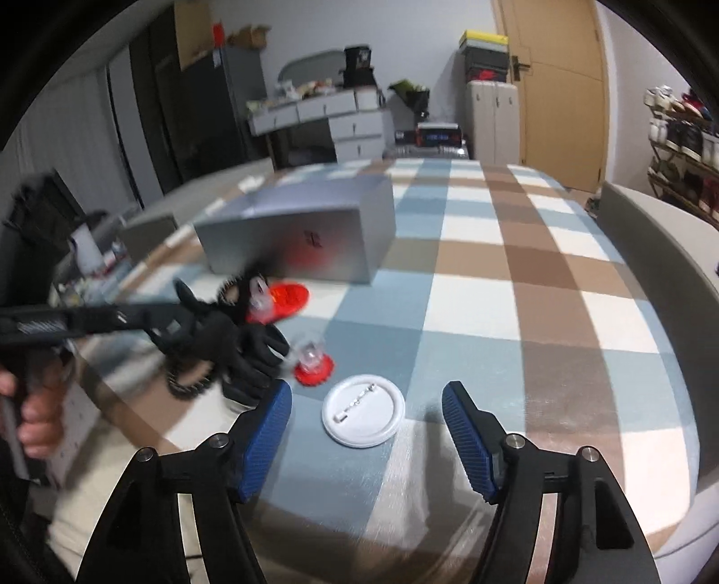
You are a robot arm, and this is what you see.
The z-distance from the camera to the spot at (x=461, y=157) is 122.0 centimeters.
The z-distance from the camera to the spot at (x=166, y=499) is 5.2 centimeters.
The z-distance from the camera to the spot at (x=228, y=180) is 54.7 centimeters.
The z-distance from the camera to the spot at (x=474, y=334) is 16.5 centimeters.
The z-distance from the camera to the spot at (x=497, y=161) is 133.0 centimeters.
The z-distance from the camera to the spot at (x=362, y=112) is 137.4 centimeters.
